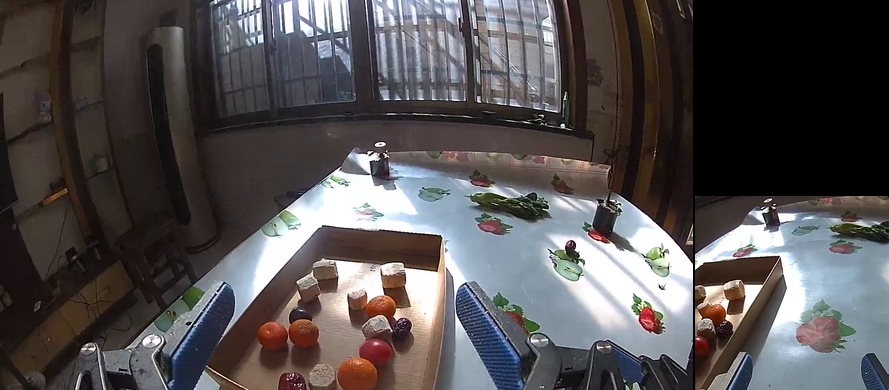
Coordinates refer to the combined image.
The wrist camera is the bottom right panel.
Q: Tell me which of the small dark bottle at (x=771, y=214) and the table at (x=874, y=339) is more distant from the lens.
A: The small dark bottle.
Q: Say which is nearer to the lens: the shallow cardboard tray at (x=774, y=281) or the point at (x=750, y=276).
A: The shallow cardboard tray at (x=774, y=281).
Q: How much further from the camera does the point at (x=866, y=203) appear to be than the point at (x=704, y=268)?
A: 0.195 m.
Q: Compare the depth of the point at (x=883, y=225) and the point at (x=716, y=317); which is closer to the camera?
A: The point at (x=716, y=317).
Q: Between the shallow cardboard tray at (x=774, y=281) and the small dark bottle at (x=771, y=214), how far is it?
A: 0.464 m.
